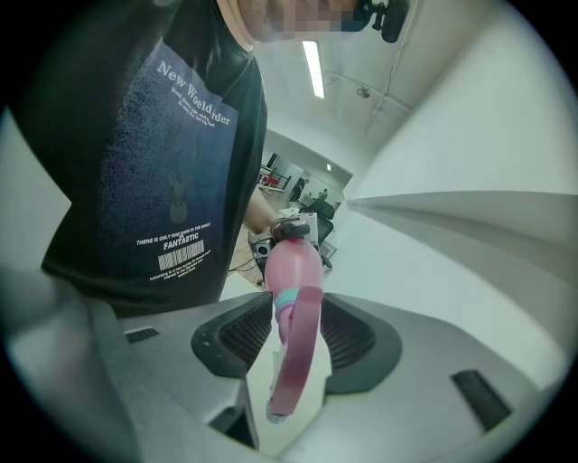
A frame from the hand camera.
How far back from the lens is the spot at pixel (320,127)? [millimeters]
3133 mm
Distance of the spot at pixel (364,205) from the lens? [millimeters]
1924 mm
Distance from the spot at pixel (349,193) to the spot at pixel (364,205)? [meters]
1.52 m
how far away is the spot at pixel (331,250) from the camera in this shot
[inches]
77 in
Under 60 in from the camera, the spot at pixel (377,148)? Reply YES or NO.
NO
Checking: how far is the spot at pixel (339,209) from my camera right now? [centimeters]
356 cm
